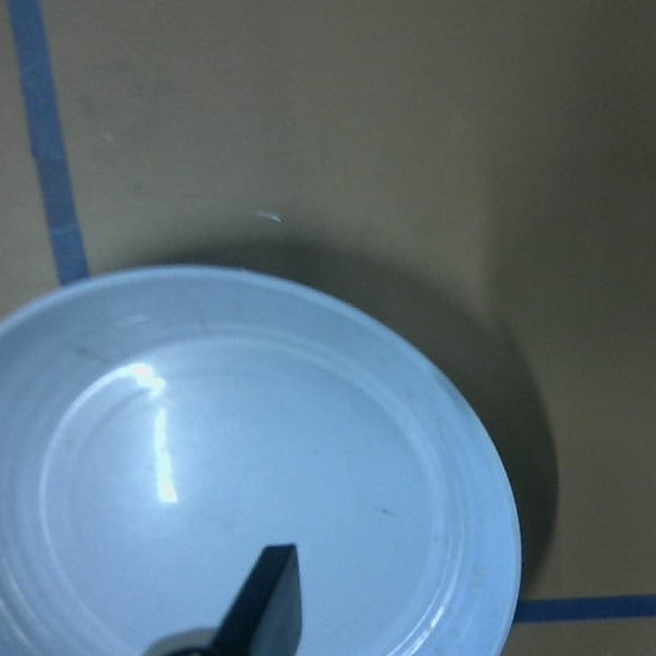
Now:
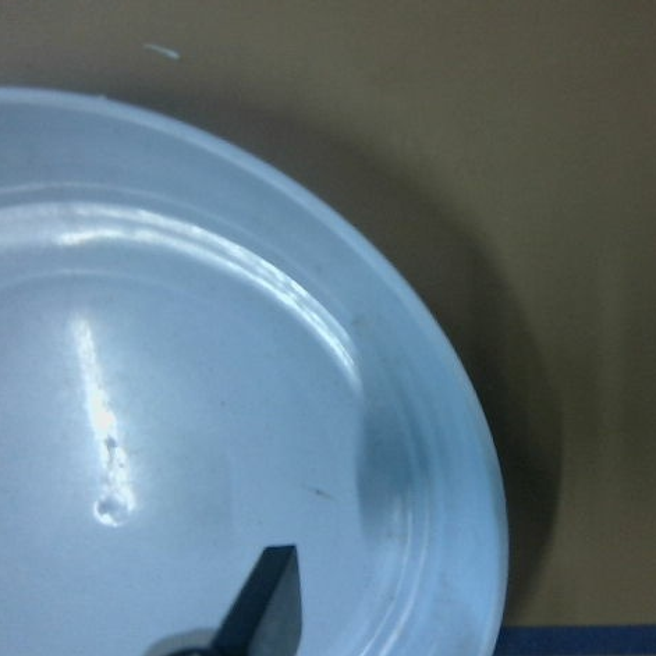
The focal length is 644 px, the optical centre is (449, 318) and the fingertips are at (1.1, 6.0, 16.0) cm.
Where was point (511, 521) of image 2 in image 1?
[522, 529]
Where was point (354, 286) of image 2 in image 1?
[406, 372]
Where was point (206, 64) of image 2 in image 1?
[298, 223]
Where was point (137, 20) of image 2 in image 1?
[249, 195]
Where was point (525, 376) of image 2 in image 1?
[532, 428]
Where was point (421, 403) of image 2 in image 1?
[457, 449]
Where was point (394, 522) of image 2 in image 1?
[439, 530]
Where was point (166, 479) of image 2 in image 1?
[275, 504]
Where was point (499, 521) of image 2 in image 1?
[514, 529]
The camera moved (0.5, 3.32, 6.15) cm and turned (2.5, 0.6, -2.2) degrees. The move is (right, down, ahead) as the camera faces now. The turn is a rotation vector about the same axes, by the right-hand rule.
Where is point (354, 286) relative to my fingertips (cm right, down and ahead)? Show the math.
In image 1: (406, 372)
Lens distortion: small
Corrected for the turn = (406, 372) rotated by (-2.5, -0.6, 2.2) degrees = (396, 399)
Parallax in y = 399 - 286 = 113 px
Pixels from centre = 399 - 318 = 81 px
Depth = (focal length * move down - pixels from centre * move ahead) / parallax = (644 * 3.32 - 81 * 6.15) / 113 = (2138.08 - 498.15) / 113 = 1639.93 / 113 = 14.5 cm
Right of the camera = (x - centre x) * depth / focal length = (354 - 449) * 14.5 / 644 = -2.1 cm
Down from the camera = (y - centre y) * depth / focal length = (286 - 318) * 14.5 / 644 = -0.7 cm
Offset = (right, down, depth) - fingertips = (-2.1, -0.7, 14.5) - (1.1, 6.0, 16.0) = (-3.2, -6.7, -1.5) cm
Between the fingers? no
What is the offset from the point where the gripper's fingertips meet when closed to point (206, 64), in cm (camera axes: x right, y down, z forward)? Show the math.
In image 1: (298, 223)
Lens distortion: small
Corrected for the turn = (298, 223) rotated by (-2.5, -0.6, 2.2) degrees = (295, 246)
Parallax in y = 246 - 64 = 182 px
Pixels from centre = 246 - 318 = -72 px
Depth = (focal length * move down - pixels from centre * move ahead) / parallax = (644 * 3.32 - (-72) * 6.15) / 182 = (2138.08 - (-442.8)) / 182 = 2580.88 / 182 = 14.2 cm
Right of the camera = (x - centre x) * depth / focal length = (206 - 449) * 14.2 / 644 = -5.4 cm
Down from the camera = (y - centre y) * depth / focal length = (64 - 318) * 14.2 / 644 = -5.6 cm
Offset = (right, down, depth) - fingertips = (-5.4, -5.6, 14.2) - (1.1, 6.0, 16.0) = (-6.5, -11.6, -1.8) cm
Between the fingers? no
